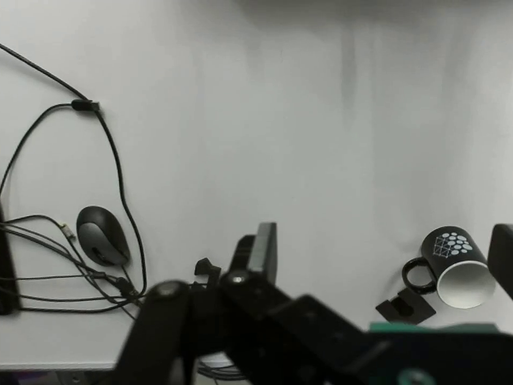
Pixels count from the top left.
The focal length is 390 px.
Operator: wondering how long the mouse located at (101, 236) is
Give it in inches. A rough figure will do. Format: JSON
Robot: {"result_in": 4}
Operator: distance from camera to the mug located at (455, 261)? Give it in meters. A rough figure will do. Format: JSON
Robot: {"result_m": 0.56}
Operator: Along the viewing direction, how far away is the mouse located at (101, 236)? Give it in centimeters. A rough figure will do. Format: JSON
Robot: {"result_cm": 64}
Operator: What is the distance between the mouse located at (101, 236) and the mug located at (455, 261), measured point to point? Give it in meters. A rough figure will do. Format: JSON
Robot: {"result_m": 0.56}
